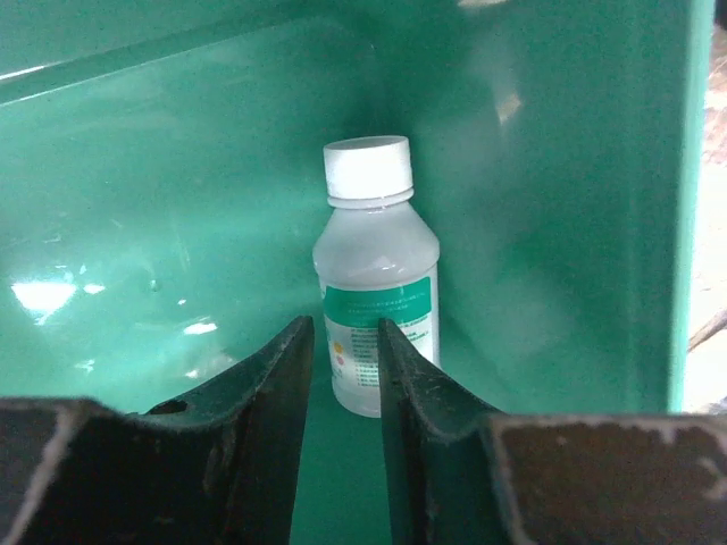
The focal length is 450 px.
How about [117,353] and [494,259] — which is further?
[117,353]

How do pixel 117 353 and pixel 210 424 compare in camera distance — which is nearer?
pixel 210 424

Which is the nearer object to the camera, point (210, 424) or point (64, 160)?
point (210, 424)

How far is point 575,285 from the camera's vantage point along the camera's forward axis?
0.097 meters

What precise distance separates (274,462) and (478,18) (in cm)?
10.3

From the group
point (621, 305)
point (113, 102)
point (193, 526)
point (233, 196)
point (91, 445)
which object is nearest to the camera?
point (91, 445)

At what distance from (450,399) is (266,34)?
13.2 centimetres

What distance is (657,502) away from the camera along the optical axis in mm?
30

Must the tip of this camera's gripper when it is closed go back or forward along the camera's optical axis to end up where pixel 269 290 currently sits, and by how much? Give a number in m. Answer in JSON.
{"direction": "forward", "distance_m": 0.033}

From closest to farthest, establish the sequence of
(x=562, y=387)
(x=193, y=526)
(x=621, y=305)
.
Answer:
(x=193, y=526) → (x=621, y=305) → (x=562, y=387)

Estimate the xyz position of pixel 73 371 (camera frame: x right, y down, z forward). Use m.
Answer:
(-0.112, 0.037, 0.171)

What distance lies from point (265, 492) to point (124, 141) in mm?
124

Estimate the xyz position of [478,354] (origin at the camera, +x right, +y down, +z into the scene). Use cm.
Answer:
(4.2, 2.9, 16.1)

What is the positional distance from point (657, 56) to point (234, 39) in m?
0.128

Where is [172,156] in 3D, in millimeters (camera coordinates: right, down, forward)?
(-66, -42, 154)

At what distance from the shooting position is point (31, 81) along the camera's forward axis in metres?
0.135

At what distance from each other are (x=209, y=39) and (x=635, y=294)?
5.67 inches

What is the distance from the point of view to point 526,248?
11.0 cm

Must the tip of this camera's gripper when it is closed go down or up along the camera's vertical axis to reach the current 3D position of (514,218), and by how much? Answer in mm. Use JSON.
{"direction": "up", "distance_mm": 33}

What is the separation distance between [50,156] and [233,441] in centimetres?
13.2

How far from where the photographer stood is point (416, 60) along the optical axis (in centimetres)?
12.9

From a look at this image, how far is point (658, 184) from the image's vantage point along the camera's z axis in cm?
6.9

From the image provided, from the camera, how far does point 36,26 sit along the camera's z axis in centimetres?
13.1

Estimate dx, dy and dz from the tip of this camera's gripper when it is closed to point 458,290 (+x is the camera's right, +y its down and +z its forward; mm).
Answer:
(33, -14, 10)

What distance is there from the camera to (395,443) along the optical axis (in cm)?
8.8

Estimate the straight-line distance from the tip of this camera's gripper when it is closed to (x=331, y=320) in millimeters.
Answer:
17

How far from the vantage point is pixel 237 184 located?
0.164 metres
